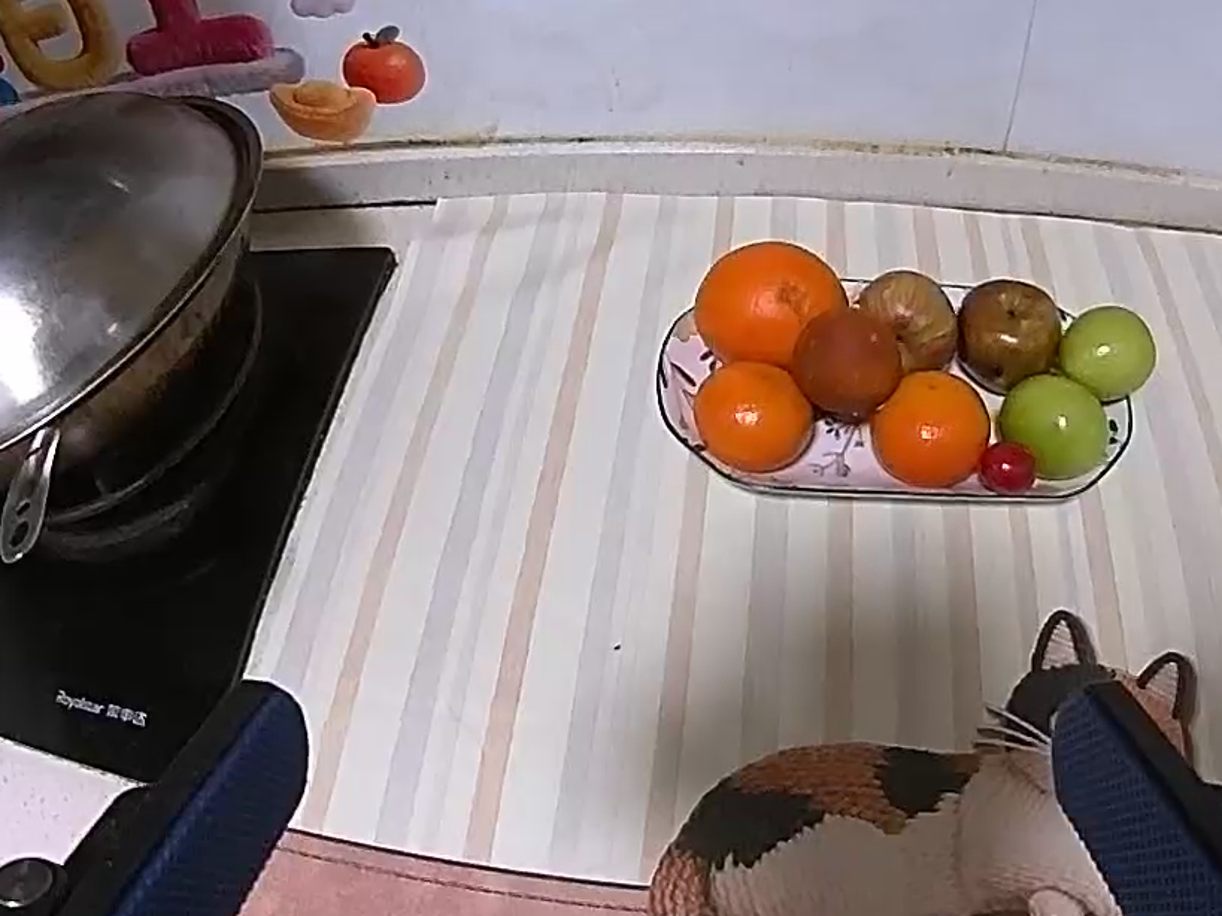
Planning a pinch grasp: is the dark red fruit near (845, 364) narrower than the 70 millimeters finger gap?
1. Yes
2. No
1

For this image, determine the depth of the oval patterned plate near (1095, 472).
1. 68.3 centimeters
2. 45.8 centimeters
2

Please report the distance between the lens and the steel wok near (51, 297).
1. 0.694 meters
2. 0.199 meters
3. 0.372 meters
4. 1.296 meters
3

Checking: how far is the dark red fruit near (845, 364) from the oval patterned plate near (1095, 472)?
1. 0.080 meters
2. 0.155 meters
2

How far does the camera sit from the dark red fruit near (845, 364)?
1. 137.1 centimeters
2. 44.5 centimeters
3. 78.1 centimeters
2

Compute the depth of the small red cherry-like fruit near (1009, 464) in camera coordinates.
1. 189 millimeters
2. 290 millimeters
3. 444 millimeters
3

